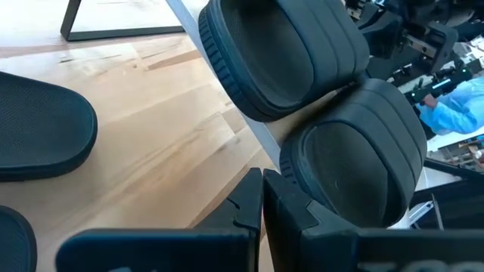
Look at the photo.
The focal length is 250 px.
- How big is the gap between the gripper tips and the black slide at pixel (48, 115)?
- 7.4 inches
